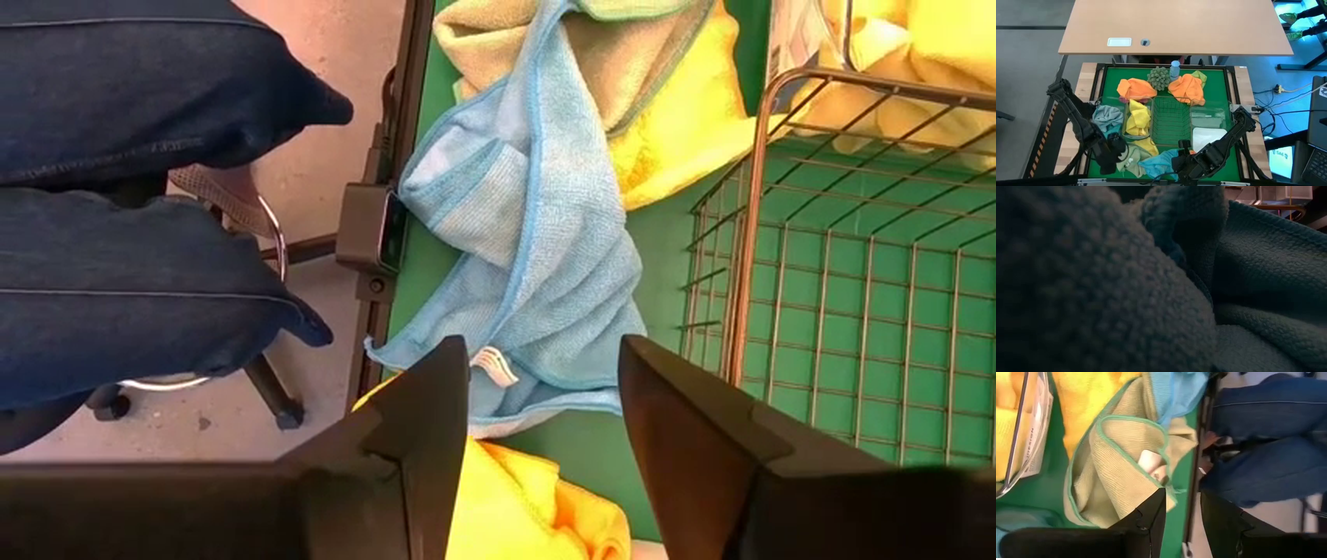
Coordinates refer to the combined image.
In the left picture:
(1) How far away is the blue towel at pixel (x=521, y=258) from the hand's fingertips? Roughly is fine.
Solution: 137 mm
